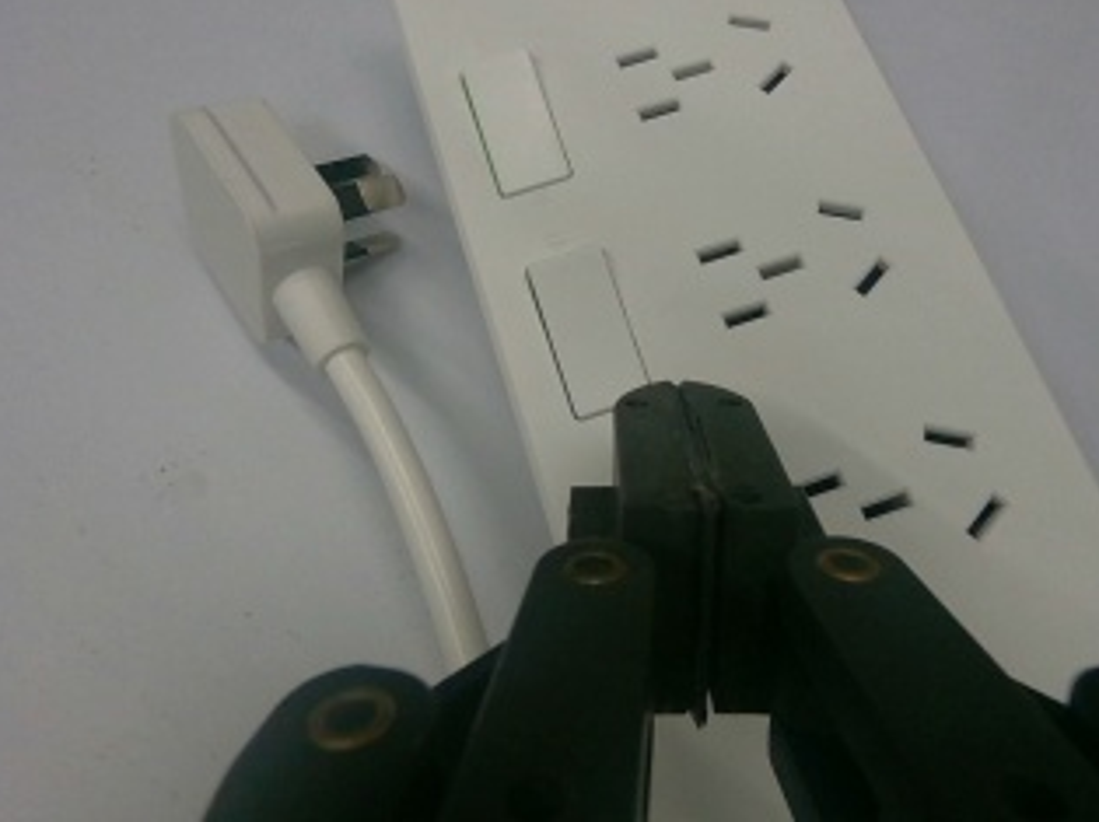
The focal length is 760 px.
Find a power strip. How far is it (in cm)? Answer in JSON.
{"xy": [712, 232], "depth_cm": 13.4}
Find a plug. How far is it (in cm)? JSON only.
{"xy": [271, 204], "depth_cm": 12.9}
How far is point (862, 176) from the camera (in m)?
0.136
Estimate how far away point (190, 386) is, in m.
0.158
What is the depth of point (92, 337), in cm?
16.2
